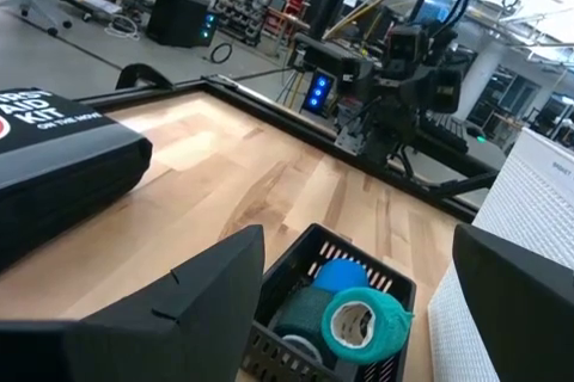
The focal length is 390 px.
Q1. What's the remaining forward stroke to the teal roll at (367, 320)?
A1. 4.5 in

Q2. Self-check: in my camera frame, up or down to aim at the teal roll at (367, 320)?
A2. Down

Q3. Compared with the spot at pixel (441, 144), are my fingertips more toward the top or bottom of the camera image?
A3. Bottom

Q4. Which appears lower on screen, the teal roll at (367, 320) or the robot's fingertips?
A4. The teal roll at (367, 320)

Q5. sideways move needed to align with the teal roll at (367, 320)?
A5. Right 0.7 in

